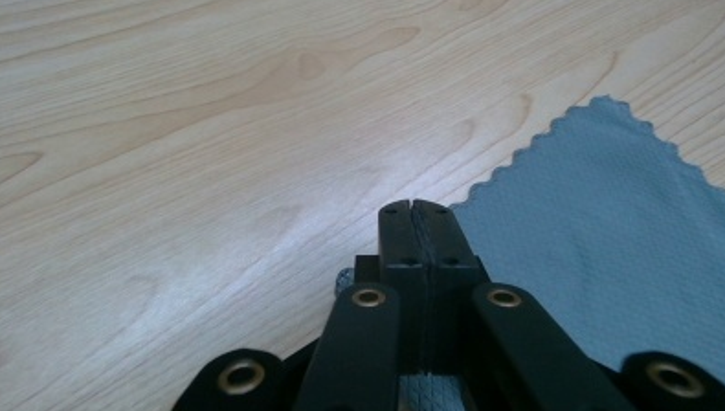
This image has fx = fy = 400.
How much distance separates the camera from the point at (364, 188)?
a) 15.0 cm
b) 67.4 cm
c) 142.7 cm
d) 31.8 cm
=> a) 15.0 cm
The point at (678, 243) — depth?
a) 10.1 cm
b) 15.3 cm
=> b) 15.3 cm
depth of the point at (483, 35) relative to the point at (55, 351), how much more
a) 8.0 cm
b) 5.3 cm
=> a) 8.0 cm
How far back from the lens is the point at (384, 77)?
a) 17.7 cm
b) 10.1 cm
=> a) 17.7 cm
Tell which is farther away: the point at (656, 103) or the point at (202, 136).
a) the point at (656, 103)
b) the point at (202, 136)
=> a) the point at (656, 103)
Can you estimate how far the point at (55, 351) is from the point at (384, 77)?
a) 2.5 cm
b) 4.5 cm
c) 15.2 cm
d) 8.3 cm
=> c) 15.2 cm
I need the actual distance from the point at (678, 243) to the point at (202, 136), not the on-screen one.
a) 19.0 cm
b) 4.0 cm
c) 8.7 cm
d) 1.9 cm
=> a) 19.0 cm
